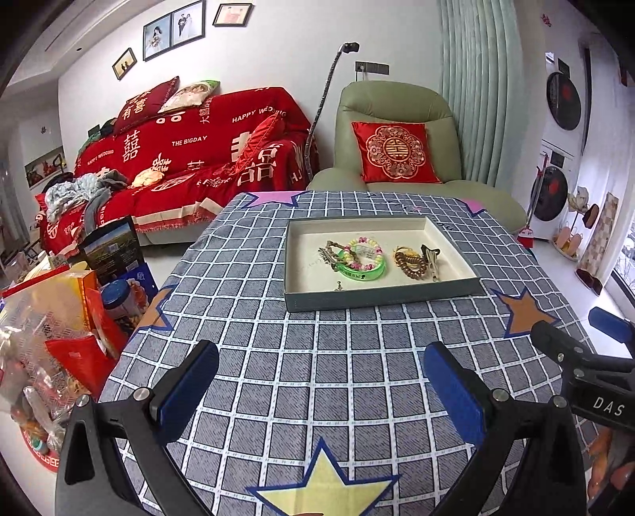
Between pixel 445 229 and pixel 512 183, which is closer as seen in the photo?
pixel 445 229

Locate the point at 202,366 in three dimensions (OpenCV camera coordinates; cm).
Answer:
(-4.8, 3.9, 8.7)

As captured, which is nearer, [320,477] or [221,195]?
[320,477]

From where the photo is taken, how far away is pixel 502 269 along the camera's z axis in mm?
379

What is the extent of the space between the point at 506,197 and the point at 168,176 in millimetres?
2051

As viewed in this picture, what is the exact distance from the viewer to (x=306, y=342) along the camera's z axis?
0.913 ft

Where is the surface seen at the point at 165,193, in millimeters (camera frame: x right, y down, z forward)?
(-843, -426, 1091)

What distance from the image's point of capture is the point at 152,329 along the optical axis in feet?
0.92

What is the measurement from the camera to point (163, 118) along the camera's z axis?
1.30 m

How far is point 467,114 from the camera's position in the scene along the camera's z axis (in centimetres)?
107.9

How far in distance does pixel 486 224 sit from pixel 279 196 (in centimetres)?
57.4

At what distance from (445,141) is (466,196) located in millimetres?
483

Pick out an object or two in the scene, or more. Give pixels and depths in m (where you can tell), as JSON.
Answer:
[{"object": "green armchair", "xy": [397, 151], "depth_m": 1.068}, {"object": "brown bead bracelet", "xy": [411, 264]}, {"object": "hair clip", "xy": [431, 259], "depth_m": 0.368}, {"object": "red-covered sofa", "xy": [190, 159], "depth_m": 1.430}, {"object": "green bangle", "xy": [367, 274]}, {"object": "table", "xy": [278, 376], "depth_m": 0.242}]

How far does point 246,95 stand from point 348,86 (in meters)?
0.70

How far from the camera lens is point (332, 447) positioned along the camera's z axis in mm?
181

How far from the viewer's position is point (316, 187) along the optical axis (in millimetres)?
876

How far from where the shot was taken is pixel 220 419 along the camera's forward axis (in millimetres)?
198

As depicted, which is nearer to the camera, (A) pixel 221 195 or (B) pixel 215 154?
(A) pixel 221 195
